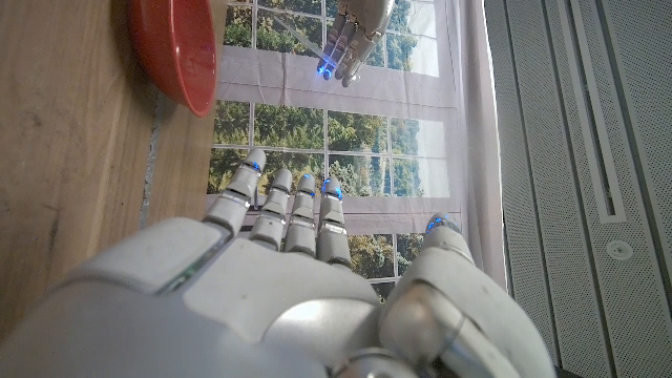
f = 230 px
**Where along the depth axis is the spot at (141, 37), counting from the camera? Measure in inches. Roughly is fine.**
~9 in

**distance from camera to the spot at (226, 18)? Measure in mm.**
~639 mm

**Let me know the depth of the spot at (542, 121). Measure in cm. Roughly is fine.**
~126 cm

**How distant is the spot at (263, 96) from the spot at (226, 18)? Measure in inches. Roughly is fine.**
~9 in

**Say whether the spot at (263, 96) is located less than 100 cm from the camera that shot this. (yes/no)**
yes

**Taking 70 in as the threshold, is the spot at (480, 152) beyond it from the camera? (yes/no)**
no

